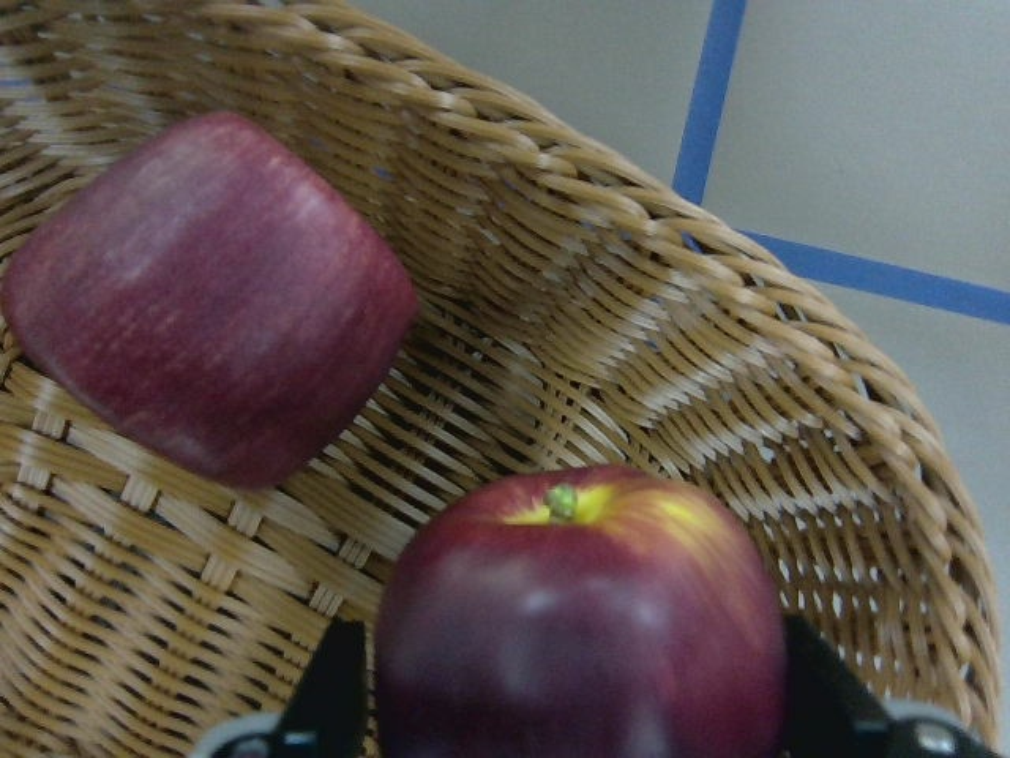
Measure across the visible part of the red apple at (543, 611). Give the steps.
True size ≈ 7.6 cm
Edge pixels: (381, 611), (778, 611)
Size in pixels = 778 - 381 = 397 px
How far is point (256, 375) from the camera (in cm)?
14.4
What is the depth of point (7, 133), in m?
0.188
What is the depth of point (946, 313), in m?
0.235
